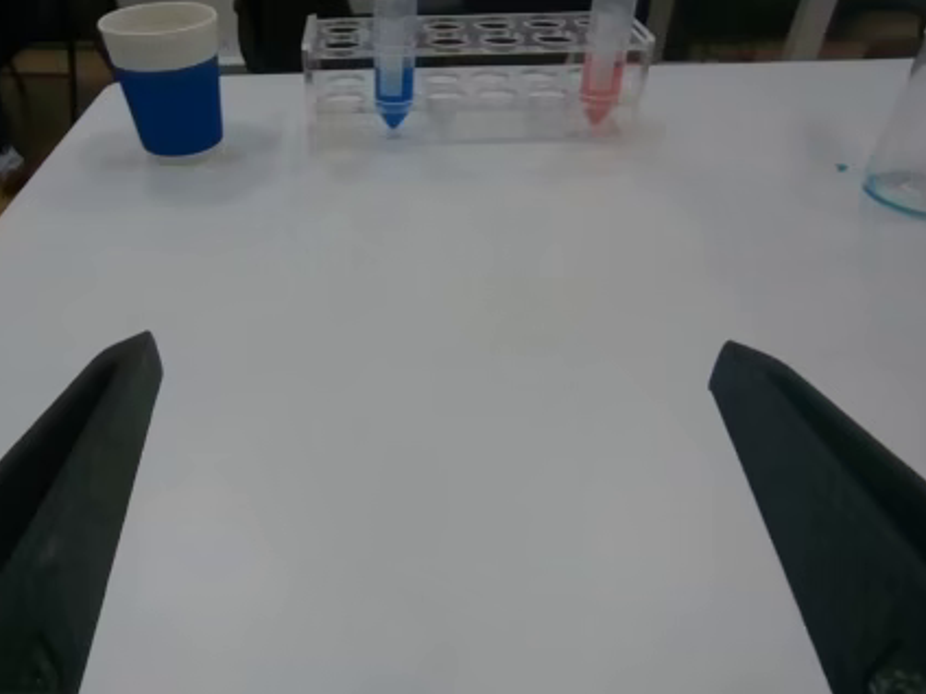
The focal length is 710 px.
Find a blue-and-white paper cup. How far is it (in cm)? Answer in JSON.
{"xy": [151, 62], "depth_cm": 44.6}
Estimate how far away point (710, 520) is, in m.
0.268
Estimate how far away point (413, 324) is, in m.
0.361
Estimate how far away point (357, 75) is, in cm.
56.3
